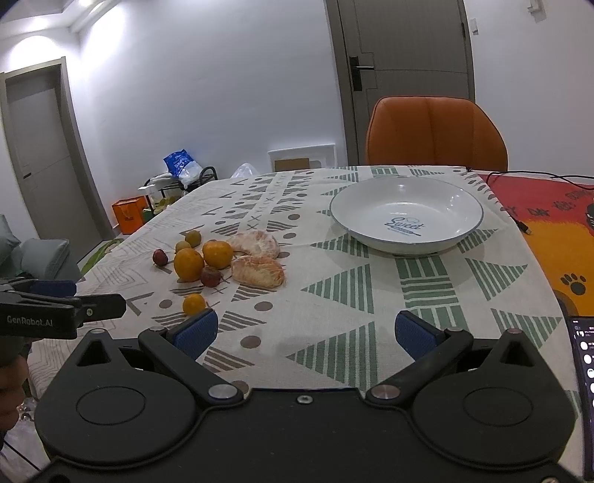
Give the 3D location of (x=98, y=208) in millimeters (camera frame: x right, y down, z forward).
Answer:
(-2073, -367, 2195)

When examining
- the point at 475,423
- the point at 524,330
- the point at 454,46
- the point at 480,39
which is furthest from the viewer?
the point at 454,46

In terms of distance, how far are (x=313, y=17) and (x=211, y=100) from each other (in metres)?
0.92

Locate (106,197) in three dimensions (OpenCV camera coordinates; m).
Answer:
(-2.043, -0.491, 2.286)

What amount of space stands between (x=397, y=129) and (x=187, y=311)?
76.4cm

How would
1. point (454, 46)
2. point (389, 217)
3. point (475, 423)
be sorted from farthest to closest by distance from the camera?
point (454, 46)
point (389, 217)
point (475, 423)

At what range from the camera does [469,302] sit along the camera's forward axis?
231 millimetres

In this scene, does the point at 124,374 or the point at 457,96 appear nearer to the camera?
the point at 124,374

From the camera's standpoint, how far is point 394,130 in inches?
29.77

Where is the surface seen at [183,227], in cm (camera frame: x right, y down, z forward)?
(-21.9, -3.3, 46.6)

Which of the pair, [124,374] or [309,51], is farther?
[309,51]

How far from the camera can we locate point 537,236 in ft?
0.98

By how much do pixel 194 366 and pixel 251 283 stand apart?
0.800 ft

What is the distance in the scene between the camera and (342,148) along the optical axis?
1753 millimetres

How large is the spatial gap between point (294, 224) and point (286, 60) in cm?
158.6

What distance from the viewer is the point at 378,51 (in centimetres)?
135.6

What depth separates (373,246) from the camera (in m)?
0.30

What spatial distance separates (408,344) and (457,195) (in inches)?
12.79

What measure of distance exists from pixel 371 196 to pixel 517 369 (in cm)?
38.0

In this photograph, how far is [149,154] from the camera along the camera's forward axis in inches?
79.85

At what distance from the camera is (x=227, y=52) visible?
150.6cm

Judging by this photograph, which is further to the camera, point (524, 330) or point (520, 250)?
point (520, 250)

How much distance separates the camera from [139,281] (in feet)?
1.11
